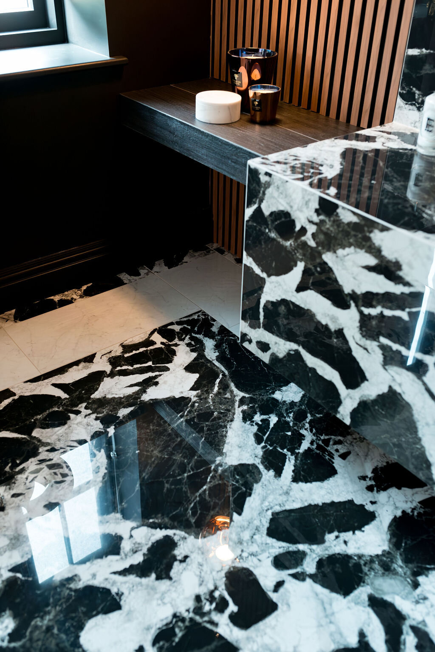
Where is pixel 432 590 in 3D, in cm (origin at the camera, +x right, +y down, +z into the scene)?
(51, 62, 135)

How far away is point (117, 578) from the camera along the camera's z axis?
53.4 inches

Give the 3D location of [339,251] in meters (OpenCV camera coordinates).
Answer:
(0.29, -0.18, 1.36)

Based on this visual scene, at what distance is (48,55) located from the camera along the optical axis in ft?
7.06

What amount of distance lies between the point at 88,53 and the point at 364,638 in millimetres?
2128

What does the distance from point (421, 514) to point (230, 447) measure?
556 millimetres

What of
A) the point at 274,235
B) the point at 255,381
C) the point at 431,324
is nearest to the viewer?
the point at 431,324

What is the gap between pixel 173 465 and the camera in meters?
1.65

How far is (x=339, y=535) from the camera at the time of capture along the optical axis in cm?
147

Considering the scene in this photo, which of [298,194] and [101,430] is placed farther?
[101,430]

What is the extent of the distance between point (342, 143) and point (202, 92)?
562 mm

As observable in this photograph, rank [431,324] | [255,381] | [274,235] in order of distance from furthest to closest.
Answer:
[255,381], [274,235], [431,324]

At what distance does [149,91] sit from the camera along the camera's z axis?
2234mm

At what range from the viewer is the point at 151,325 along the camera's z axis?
2.22m

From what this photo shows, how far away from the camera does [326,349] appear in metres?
1.51

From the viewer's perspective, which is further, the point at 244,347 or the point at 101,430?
the point at 244,347

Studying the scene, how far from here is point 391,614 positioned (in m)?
1.30

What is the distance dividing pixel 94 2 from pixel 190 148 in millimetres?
684

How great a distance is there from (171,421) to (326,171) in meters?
0.88

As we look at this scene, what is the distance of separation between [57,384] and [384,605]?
119cm

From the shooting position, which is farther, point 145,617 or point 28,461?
point 28,461

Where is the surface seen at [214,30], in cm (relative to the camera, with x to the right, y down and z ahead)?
(-1, -120, 232)

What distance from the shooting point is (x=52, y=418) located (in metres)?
1.79
